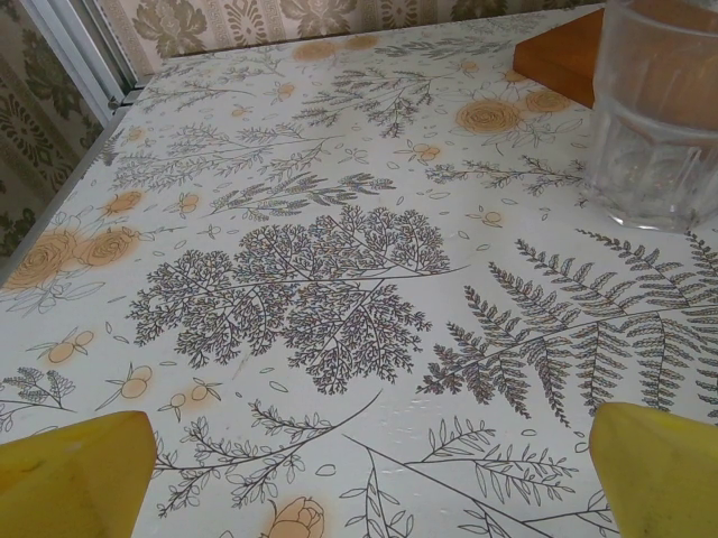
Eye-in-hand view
Taking depth into account, what's the distance between the spot at pixel (287,174) and the spot at pixel (84,248) in meters? No need to be exact.
0.12 m.

In this picture, how far from the camera is the spot at pixel (56,263) in meters? No need to be exact.
0.24 m.

How far is the spot at pixel (287,174) from where the picture was taken in meters? No need to be exact.
0.27 m.

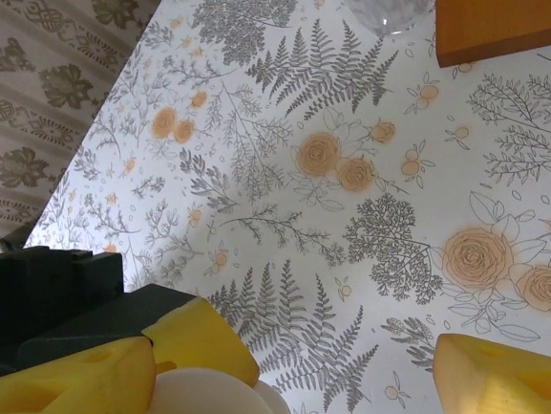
Taking depth into account, what's the distance between the spot at pixel (245,124) and the spot at pixel (466,158) in meters? No need to be exact.
0.21 m.

In this picture, how far from the camera is the spot at pixel (426,62) in meters? No need to be exact.
0.29 m.

How far is the spot at pixel (245,124) from where the picture was taken in meters? No need to be exact.
0.37 m.

